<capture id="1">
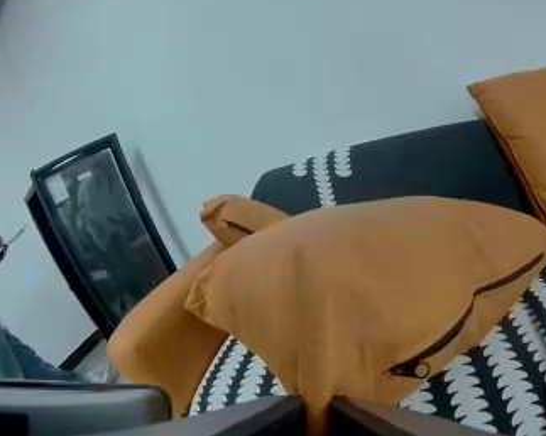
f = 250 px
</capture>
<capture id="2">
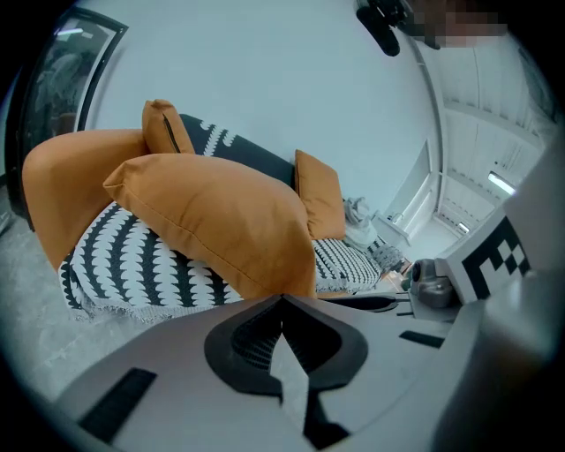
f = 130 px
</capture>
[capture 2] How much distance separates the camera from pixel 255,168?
~66.9 cm
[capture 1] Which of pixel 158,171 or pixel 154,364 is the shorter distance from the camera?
Pixel 154,364
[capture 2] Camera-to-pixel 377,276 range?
~79.1 cm
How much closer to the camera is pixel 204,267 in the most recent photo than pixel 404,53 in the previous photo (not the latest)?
35.4 cm
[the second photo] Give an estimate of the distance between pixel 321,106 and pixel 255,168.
~60.2 cm
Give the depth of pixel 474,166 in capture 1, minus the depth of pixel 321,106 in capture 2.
-13.4 cm
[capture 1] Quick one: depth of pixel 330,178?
~73.2 cm
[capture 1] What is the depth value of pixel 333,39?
~66.9 cm
